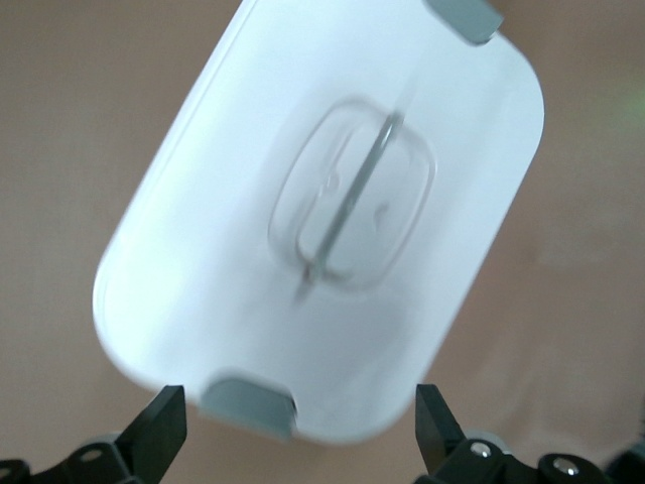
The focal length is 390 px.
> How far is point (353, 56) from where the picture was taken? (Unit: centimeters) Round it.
25 cm
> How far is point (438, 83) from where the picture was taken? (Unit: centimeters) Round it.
27 cm
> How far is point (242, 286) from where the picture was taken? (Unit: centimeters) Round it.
25 cm
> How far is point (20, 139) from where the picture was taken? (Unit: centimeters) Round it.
32 cm
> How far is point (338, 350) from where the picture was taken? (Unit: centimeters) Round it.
28 cm
